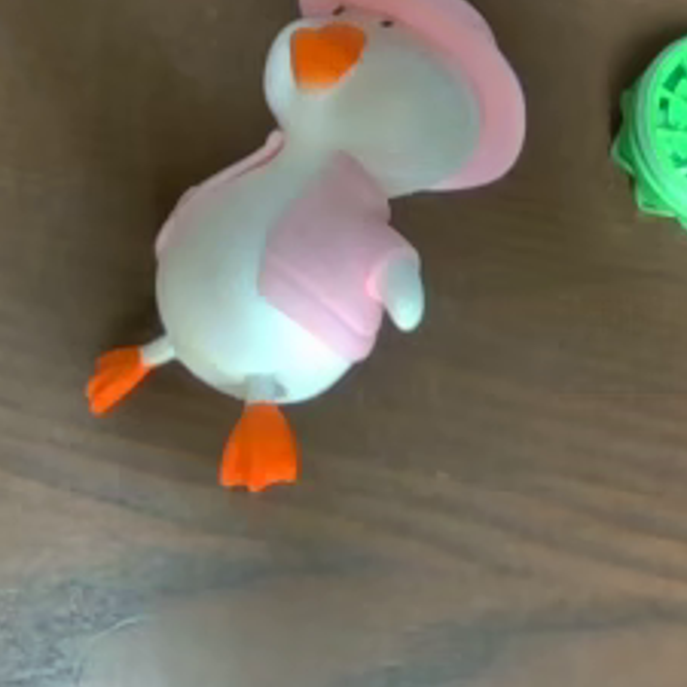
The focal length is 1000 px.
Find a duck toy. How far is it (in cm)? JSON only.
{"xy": [285, 276], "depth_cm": 20.8}
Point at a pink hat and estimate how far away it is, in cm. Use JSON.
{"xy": [435, 13], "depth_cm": 22.5}
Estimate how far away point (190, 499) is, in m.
0.246
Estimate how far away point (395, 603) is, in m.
0.249
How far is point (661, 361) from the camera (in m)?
0.269
